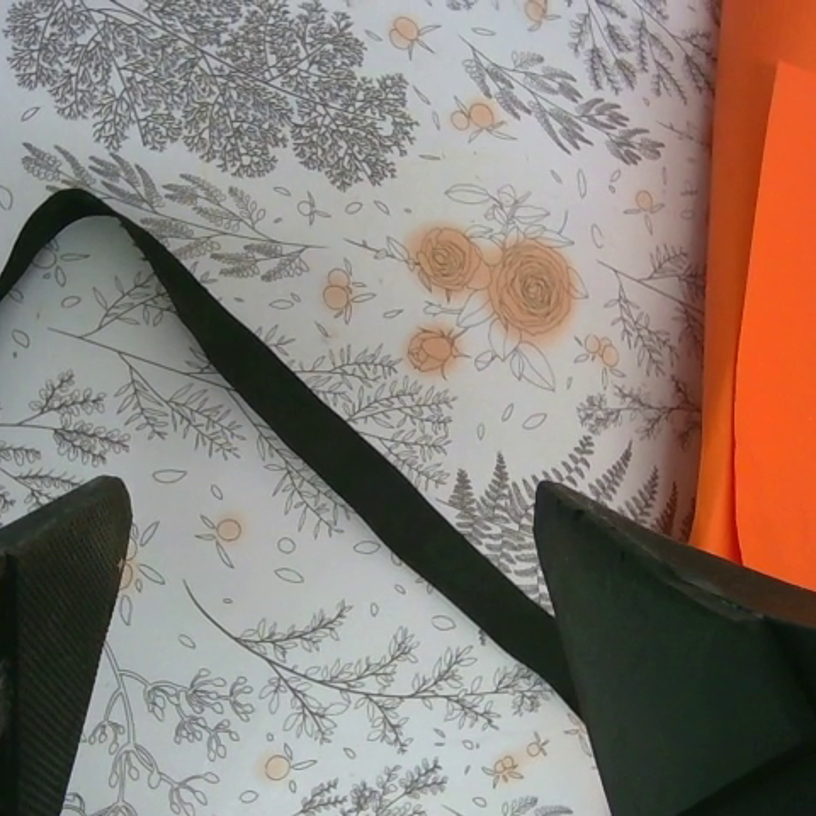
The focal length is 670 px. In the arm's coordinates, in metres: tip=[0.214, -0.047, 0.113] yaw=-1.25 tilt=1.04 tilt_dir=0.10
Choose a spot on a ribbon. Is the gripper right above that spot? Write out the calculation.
Ribbon: at (281, 410)
Spot straight below the gripper: (237, 494)
Offset right in the picture ~ 0.015 m
Offset up in the picture ~ 0.031 m
Picture right, in the arm's axes = (cos(yaw), sin(yaw)) = (cos(-1.25), sin(-1.25)) = (0.315, -0.949)
Picture up, in the arm's axes = (-sin(yaw), cos(yaw)) = (0.949, 0.315)
Move = offset right * picture right + offset up * picture up = 0.015 * (0.315, -0.949) + 0.031 * (0.949, 0.315) = (0.034, -0.004) m
Target = tip + move = (0.214, -0.047) + (0.034, -0.004) = (0.248, -0.051) m
Length of the move = sqrt(0.034**2 + (-0.004)**2) = 0.034 m
Lined up (within 0.02 m)? 0.034 >= 0.02, so no
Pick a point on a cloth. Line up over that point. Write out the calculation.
Cloth: at (298, 138)
Spot straight below the gripper: (237, 494)
Offset right in the picture ~ 0.021 m
Offset up in the picture ~ 0.139 m
Picture right, in the arm's axes = (cos(yaw), sin(yaw)) = (cos(-1.25), sin(-1.25)) = (0.315, -0.949)
Picture up, in the arm's axes = (-sin(yaw), cos(yaw)) = (0.949, 0.315)
Move = offset right * picture right + offset up * picture up = 0.021 * (0.315, -0.949) + 0.139 * (0.949, 0.315) = (0.139, 0.024) m
Target = tip + move = (0.214, -0.047) + (0.139, 0.024) = (0.353, -0.023) m
Length of the move = sqrt(0.139**2 + 0.024**2) = 0.141 m
Lined up already (within 0.02 m)? 0.141 >= 0.02, so no
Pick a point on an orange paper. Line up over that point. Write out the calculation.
Orange paper: at (806, 340)
Spot straight below the gripper: (237, 494)
Offset right in the picture ~ 0.230 m
Offset up in the picture ~ 0.063 m
Picture right, in the arm's axes = (cos(yaw), sin(yaw)) = (cos(-1.25), sin(-1.25)) = (0.315, -0.949)
Picture up, in the arm's axes = (-sin(yaw), cos(yaw)) = (0.949, 0.315)
Move = offset right * picture right + offset up * picture up = 0.230 * (0.315, -0.949) + 0.063 * (0.949, 0.315) = (0.132, -0.198) m
Target = tip + move = (0.214, -0.047) + (0.132, -0.198) = (0.346, -0.245) m
Length of the move = sqrt(0.132**2 + (-0.198)**2) = 0.238 m
Lined up already (within 0.02 m)? 0.238 >= 0.02, so no
